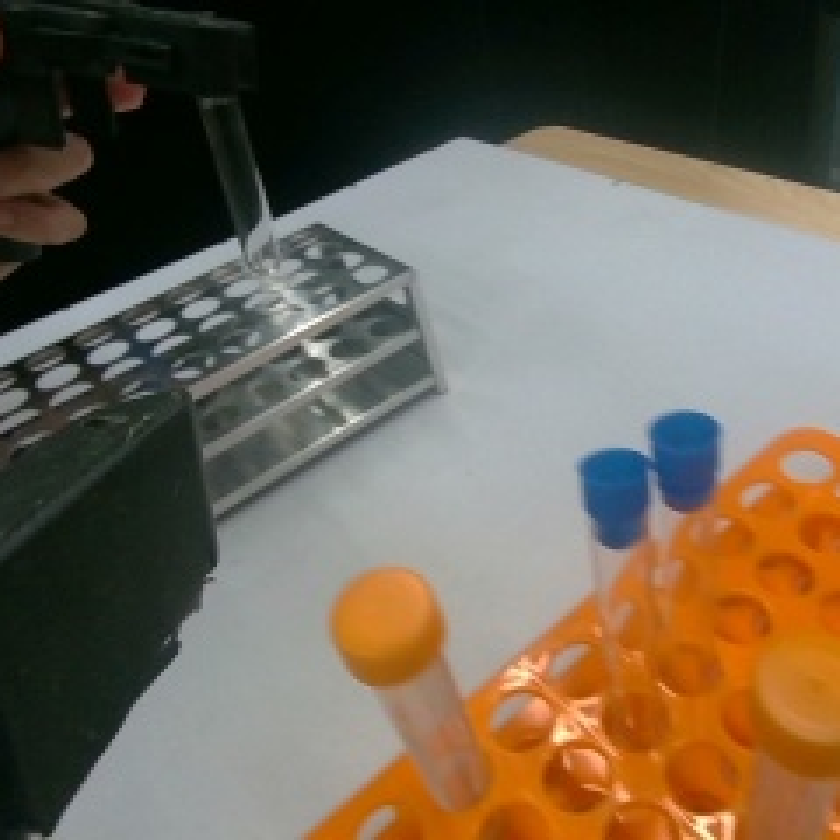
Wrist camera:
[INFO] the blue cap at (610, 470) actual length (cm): 2.2
